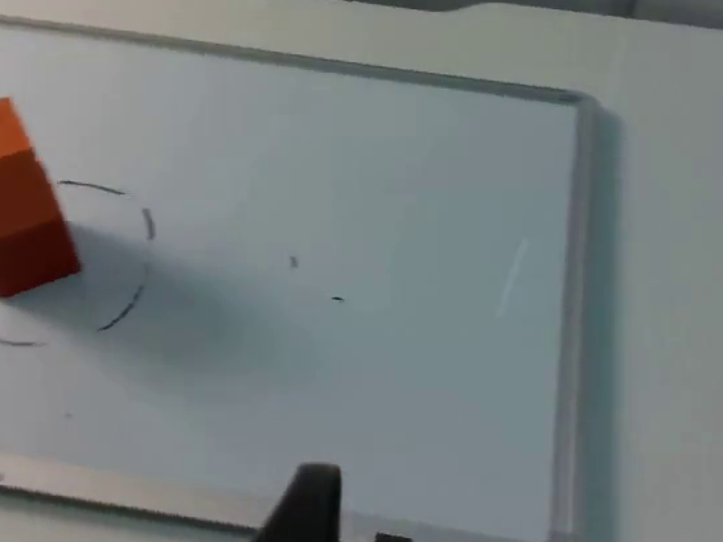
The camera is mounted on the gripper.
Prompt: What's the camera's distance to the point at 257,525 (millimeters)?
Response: About 392 mm.

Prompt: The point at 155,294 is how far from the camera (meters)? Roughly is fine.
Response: About 0.49 m.

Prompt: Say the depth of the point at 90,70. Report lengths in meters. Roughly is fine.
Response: About 0.65 m.

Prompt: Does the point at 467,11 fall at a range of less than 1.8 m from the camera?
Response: Yep.

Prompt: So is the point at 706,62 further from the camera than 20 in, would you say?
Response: Yep.

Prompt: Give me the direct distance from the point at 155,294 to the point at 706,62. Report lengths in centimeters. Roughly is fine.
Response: About 49 cm.

